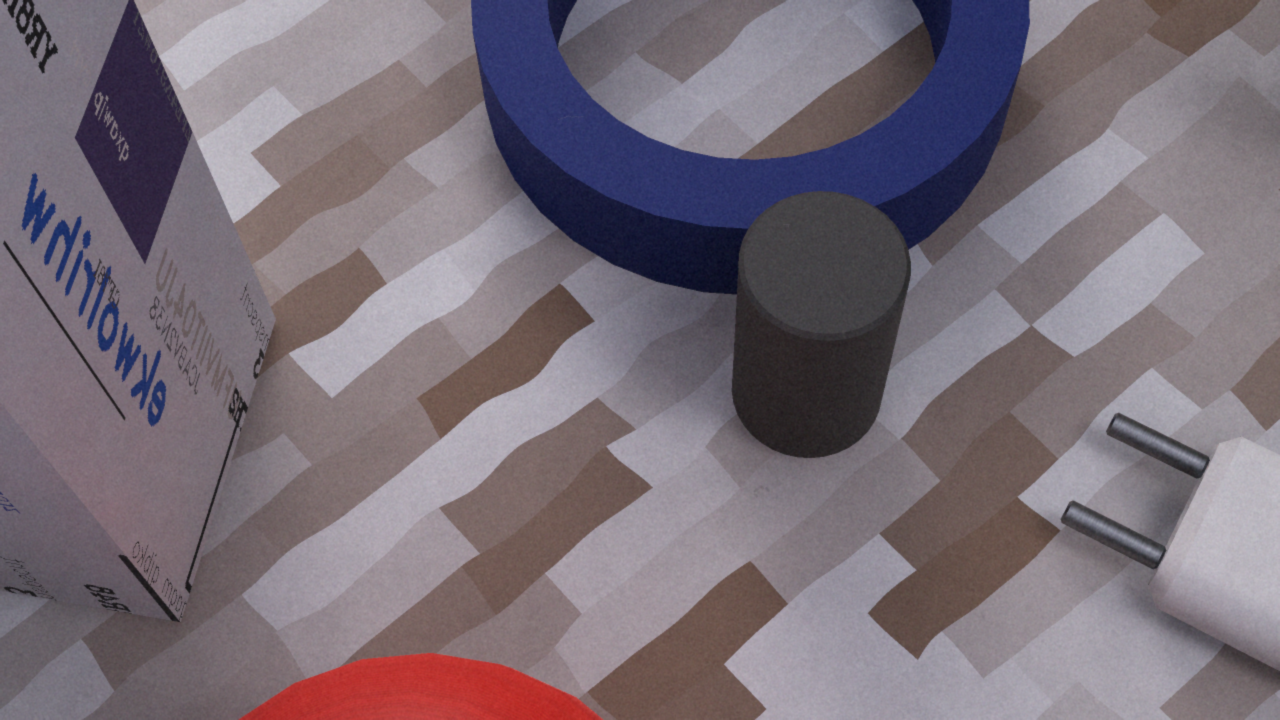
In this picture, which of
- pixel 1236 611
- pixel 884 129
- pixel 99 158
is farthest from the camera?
pixel 884 129

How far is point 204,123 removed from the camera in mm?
346

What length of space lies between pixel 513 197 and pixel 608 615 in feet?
0.283

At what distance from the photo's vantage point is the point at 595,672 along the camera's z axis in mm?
294

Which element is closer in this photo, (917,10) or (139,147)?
(139,147)

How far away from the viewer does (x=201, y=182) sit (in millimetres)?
277

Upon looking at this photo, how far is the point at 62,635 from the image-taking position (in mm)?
299

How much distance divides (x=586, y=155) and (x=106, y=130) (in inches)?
3.82

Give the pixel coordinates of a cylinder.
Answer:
(816, 321)

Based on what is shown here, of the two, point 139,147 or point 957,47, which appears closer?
point 139,147

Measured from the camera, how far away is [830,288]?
272mm

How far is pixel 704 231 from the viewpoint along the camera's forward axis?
30.6cm

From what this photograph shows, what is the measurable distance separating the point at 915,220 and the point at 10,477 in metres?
0.163

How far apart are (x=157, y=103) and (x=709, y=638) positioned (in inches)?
4.92

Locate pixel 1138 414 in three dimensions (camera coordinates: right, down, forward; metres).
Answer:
(0.089, 0.010, 0.313)

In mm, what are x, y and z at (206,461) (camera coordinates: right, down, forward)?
(-74, 17, 299)

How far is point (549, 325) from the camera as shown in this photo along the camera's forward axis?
324 millimetres

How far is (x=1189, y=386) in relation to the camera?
315 millimetres
